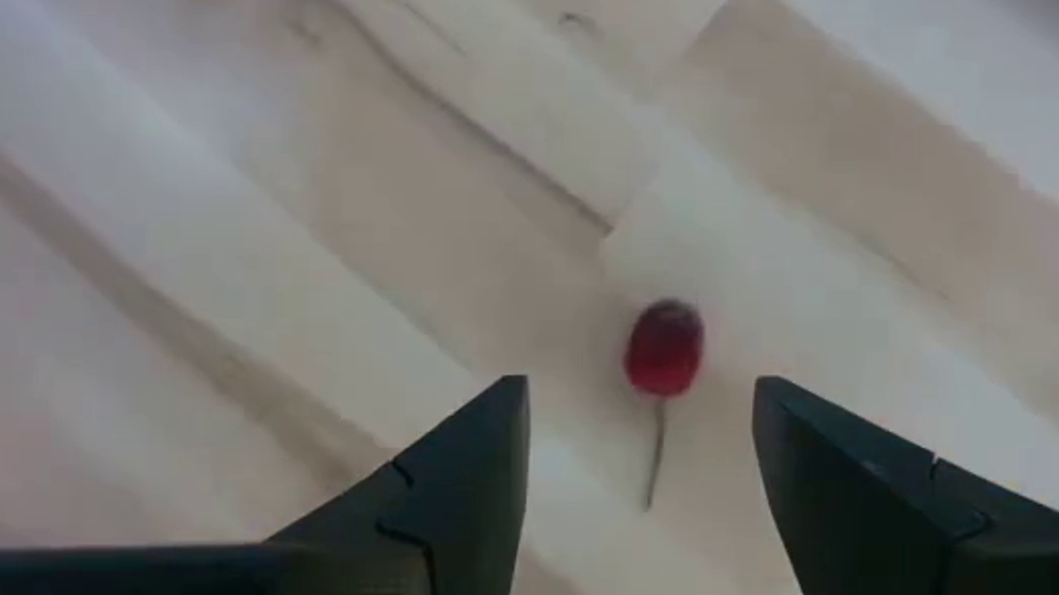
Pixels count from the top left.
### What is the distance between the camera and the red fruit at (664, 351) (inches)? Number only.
6.4

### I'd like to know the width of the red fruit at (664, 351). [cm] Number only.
1.8

